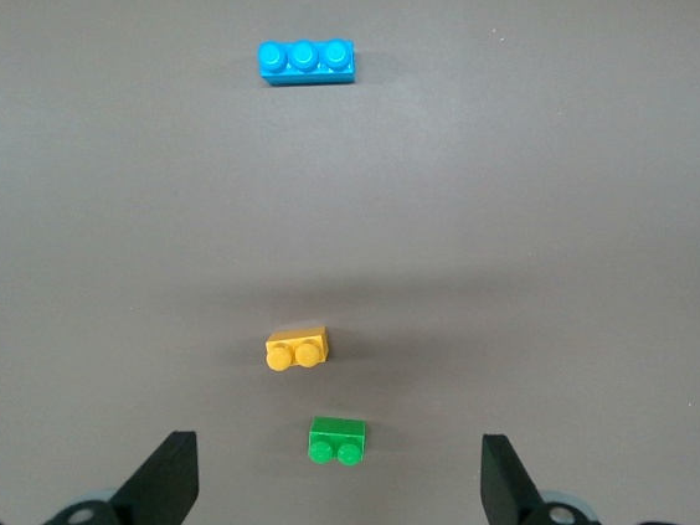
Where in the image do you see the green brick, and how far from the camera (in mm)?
(338, 441), 540 mm

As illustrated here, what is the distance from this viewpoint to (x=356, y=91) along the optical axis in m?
0.517

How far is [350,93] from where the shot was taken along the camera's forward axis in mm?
518

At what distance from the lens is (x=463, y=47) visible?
504mm

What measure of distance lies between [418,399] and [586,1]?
0.475 metres

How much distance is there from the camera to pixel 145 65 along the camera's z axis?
523 millimetres

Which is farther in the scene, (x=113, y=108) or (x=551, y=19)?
(x=113, y=108)

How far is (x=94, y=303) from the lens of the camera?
57.0cm

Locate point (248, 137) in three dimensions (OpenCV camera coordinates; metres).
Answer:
(-0.110, -0.137, 0.530)

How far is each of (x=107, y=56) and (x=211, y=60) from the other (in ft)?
0.367

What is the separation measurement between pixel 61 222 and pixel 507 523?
577mm

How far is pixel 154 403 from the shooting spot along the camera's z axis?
588mm

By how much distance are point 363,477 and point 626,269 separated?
0.399 m

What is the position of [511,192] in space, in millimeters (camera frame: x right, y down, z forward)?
(180, -77, 527)

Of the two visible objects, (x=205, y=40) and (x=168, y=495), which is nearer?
(x=168, y=495)

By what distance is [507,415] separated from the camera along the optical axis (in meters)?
0.571

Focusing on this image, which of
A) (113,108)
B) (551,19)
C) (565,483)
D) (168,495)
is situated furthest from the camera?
(565,483)

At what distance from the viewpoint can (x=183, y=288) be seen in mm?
562
